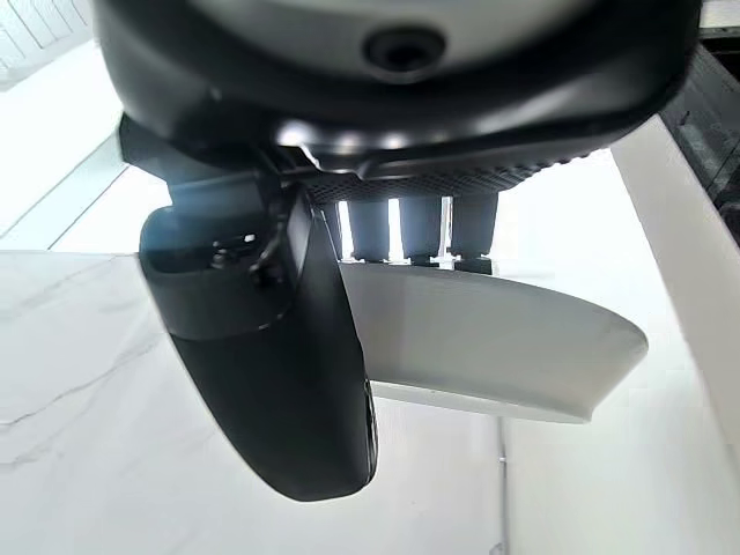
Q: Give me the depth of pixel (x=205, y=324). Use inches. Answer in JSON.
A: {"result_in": 2.3}
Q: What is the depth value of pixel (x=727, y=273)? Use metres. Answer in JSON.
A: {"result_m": 0.162}
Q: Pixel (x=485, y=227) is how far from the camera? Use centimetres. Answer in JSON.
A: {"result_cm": 11.4}
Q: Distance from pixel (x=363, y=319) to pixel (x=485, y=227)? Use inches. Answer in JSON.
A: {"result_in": 2.0}
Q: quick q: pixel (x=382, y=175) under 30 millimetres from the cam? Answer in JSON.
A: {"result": false}
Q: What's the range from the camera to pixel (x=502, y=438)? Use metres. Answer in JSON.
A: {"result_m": 0.581}
